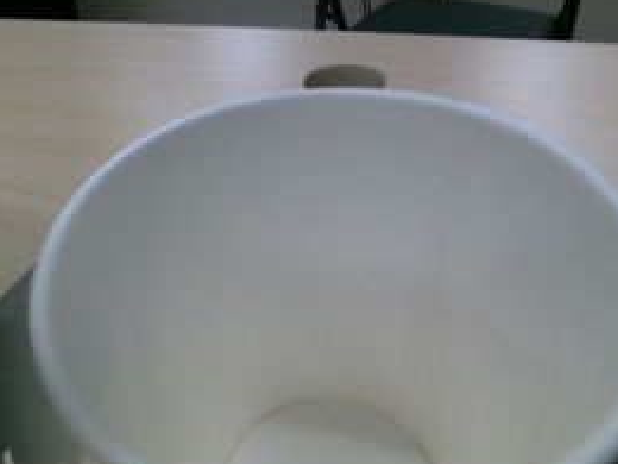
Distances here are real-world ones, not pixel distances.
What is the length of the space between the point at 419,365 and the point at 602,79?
0.905 feet

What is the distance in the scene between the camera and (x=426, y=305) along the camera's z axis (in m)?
0.091

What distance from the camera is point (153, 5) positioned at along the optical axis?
5.011 ft

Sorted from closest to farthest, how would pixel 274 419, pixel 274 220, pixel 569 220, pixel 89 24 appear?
pixel 569 220 < pixel 274 220 < pixel 274 419 < pixel 89 24

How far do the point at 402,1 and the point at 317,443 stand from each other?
3.874ft

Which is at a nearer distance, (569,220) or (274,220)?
(569,220)

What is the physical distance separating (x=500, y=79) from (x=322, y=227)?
0.259 meters

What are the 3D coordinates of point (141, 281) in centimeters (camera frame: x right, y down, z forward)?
(-2.5, 0.7, 7.5)

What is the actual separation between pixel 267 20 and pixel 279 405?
150.8cm

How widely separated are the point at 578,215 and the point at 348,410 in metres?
0.070

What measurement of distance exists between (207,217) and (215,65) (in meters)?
0.280

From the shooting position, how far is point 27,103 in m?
0.304

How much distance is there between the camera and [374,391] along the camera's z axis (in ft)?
0.364

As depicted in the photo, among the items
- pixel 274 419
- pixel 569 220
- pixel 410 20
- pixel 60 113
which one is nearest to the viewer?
pixel 569 220

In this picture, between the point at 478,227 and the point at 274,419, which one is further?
the point at 274,419

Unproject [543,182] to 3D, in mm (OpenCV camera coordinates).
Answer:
(31, -7, 71)

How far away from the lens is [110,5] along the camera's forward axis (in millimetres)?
1560

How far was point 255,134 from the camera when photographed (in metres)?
0.082

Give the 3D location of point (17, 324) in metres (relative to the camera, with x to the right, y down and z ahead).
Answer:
(-0.037, 0.012, 0.063)

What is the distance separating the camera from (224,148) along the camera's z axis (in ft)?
0.267

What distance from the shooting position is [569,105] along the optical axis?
27.9 cm

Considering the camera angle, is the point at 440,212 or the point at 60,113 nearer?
the point at 440,212

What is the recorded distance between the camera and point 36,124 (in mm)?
281
